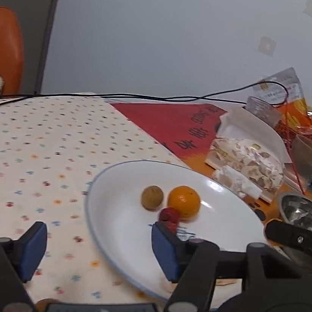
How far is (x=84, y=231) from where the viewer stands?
0.264 meters

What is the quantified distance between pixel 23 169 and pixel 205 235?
9.02 inches

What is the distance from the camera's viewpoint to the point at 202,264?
88mm

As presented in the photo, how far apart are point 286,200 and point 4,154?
1.304ft

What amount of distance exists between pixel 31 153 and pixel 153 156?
18.9cm

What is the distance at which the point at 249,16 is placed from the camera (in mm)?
803

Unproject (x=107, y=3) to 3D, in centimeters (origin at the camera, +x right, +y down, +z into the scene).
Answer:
(-20.6, -74.5, 121.8)

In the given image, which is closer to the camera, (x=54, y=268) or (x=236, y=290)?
(x=54, y=268)

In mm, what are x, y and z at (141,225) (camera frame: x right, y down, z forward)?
(-15, 74, 293)

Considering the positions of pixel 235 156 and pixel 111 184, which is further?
pixel 235 156

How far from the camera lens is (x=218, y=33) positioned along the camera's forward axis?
2.925 ft

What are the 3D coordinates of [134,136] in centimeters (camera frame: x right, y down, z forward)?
(-3.8, -3.3, 48.9)

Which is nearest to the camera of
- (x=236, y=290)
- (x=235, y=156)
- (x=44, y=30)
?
(x=236, y=290)

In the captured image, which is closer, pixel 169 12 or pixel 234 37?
pixel 234 37

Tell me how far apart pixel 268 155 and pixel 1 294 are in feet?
1.482

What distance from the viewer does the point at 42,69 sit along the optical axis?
5.576 ft

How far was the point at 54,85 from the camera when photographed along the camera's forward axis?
1623 mm

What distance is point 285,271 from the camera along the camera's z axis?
0.084 metres

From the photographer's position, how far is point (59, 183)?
1.032 ft

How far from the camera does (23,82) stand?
1.646m

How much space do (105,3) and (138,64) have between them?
0.400m

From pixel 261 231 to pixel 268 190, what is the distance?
149mm

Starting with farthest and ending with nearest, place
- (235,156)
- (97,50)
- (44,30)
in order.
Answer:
1. (44,30)
2. (97,50)
3. (235,156)
